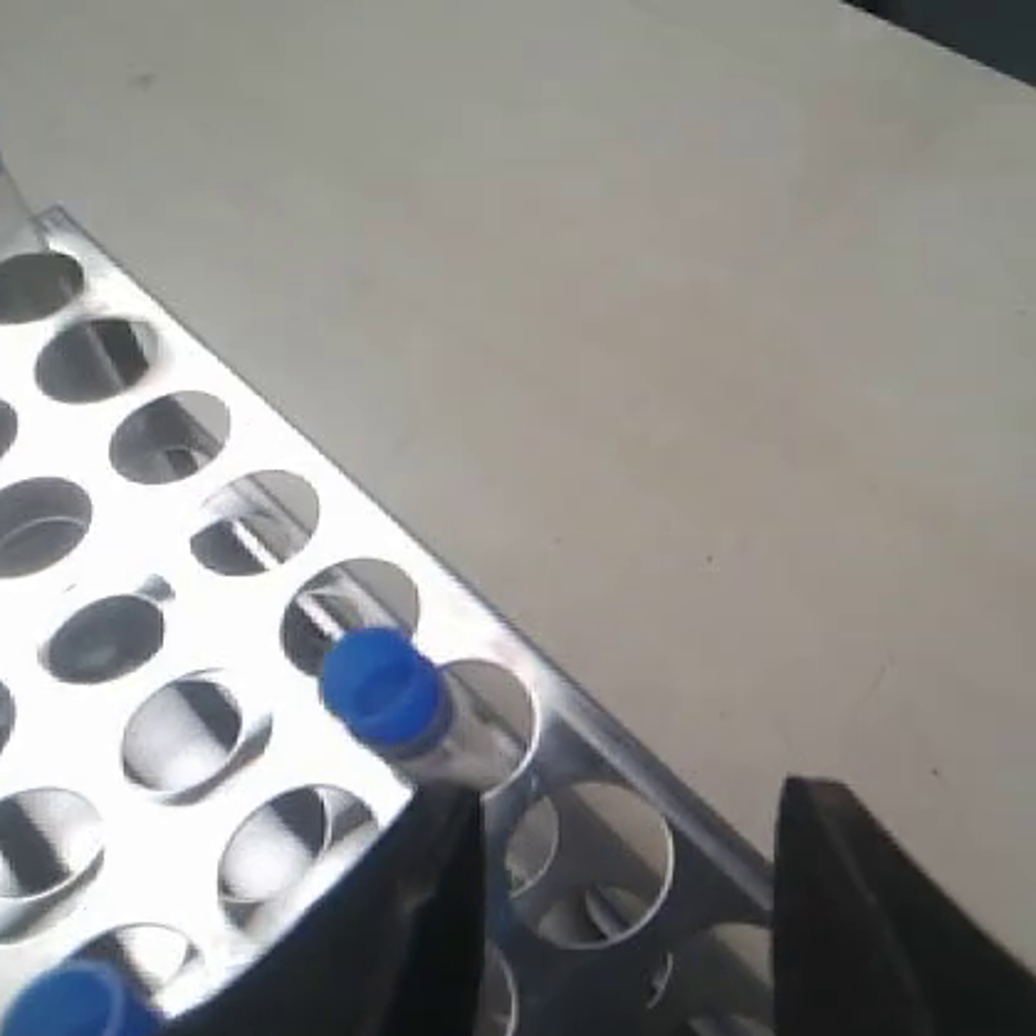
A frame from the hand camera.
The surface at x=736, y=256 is 0.0 cm above the table.
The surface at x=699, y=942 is 8.3 cm above the table.
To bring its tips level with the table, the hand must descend 11.5 cm.
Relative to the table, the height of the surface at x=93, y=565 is 8.2 cm.
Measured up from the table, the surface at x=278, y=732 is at 8.3 cm.
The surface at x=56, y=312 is 8.2 cm above the table.
